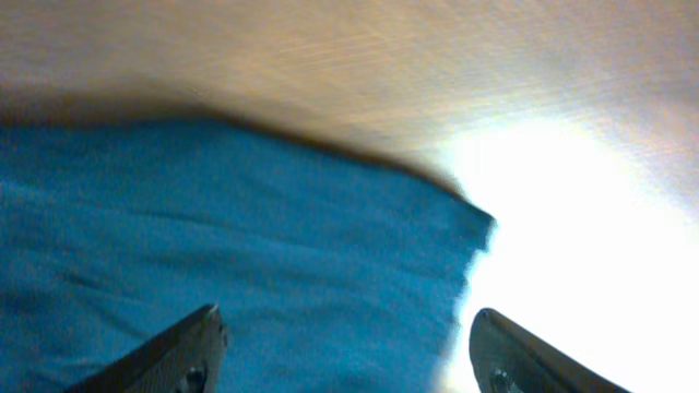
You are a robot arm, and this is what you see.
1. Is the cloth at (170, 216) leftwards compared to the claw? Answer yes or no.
Yes
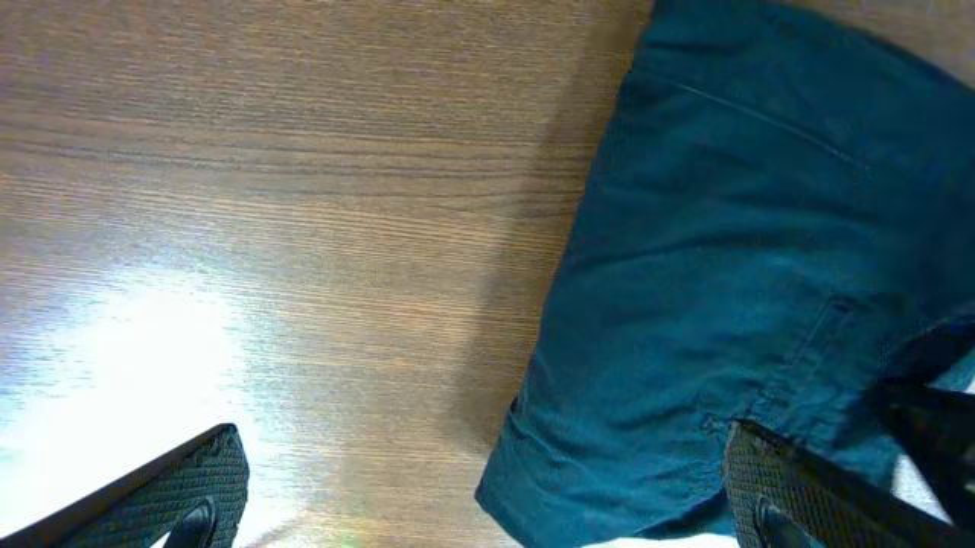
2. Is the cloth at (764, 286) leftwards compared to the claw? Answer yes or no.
No
